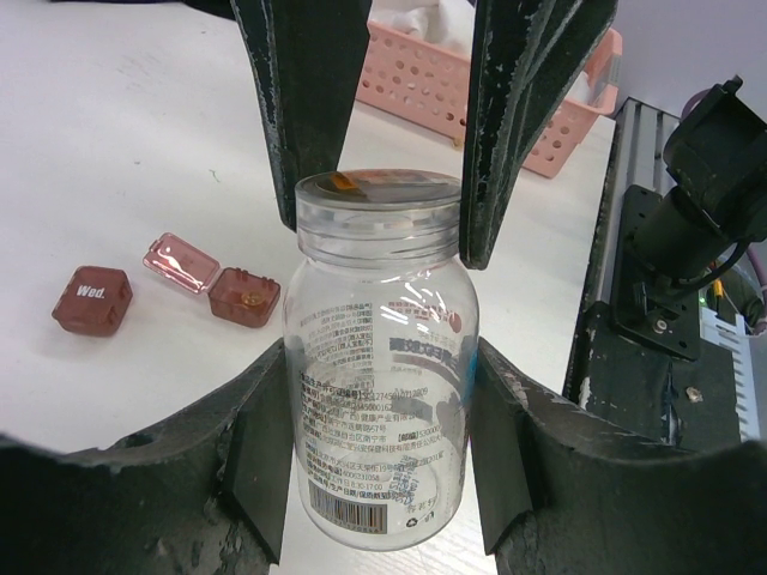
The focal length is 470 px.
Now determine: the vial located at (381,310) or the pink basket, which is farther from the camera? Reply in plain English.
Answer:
Measured from the camera, the farther of the vial located at (381,310) and the pink basket is the pink basket.
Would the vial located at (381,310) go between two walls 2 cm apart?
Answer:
nope
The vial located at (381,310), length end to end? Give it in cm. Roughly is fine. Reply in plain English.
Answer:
The span of the vial located at (381,310) along its longest direction is 10 cm.
